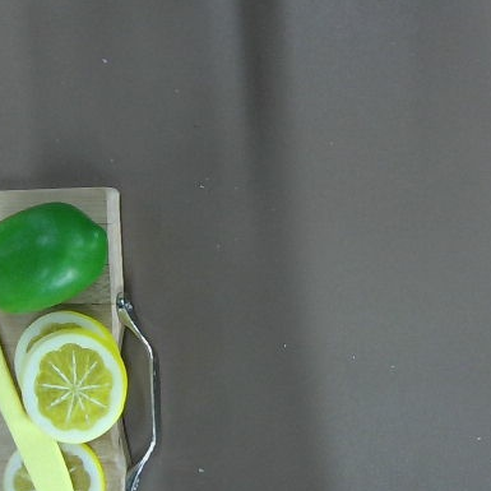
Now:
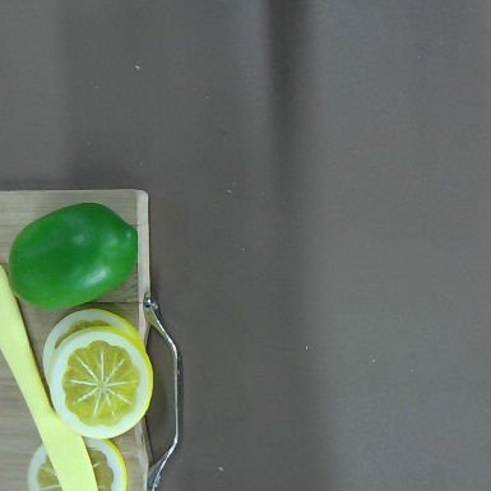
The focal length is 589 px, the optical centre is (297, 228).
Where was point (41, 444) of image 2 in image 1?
[15, 449]
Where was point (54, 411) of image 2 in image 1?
[27, 416]
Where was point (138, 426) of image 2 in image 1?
[114, 429]
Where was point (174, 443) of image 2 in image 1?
[151, 445]
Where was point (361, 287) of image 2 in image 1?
[339, 283]
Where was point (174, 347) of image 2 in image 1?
[149, 348]
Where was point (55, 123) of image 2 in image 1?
[22, 120]
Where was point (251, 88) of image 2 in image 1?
[223, 80]
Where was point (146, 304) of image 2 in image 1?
[119, 304]
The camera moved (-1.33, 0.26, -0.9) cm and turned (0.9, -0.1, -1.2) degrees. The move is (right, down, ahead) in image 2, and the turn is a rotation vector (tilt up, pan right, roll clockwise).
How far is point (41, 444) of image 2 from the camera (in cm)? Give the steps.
Same point in image 1: (15, 449)
Lens distortion: small
Corrected for the turn = (15, 449) rotated by (-0.9, 0.1, 1.2) degrees = (10, 453)
Disparity in x = 10 - 41 = -31 px
Pixels from centre = 10 - 297 = -287 px
Depth = (focal length × move right - pixels from centre × move ahead) / disparity = (589 × (-1.33) - (-287) × (-0.9)) / (-31) = (-783.37 - 258.3) / (-31) = -1041.67 / (-31) = 33.6 cm
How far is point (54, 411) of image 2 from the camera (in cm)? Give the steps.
Same point in image 1: (27, 416)
Lens distortion: small
Corrected for the turn = (27, 416) rotated by (-0.9, 0.1, 1.2) degrees = (23, 420)
Disparity in x = 23 - 54 = -31 px
Pixels from centre = 23 - 297 = -274 px
Depth = (focal length × move right - pixels from centre × move ahead) / disparity = (589 × (-1.33) - (-274) × (-0.9)) / (-31) = (-783.37 - 246.6) / (-31) = -1029.97 / (-31) = 33.2 cm
